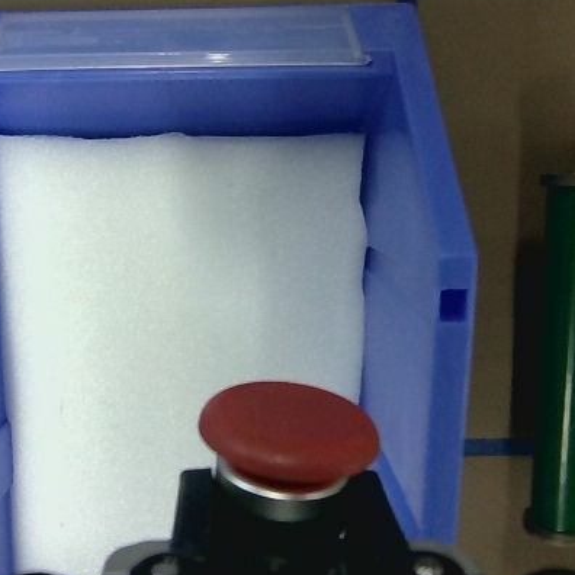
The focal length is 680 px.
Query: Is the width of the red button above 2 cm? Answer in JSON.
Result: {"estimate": true}
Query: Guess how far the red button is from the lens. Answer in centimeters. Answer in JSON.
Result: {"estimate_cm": 14}
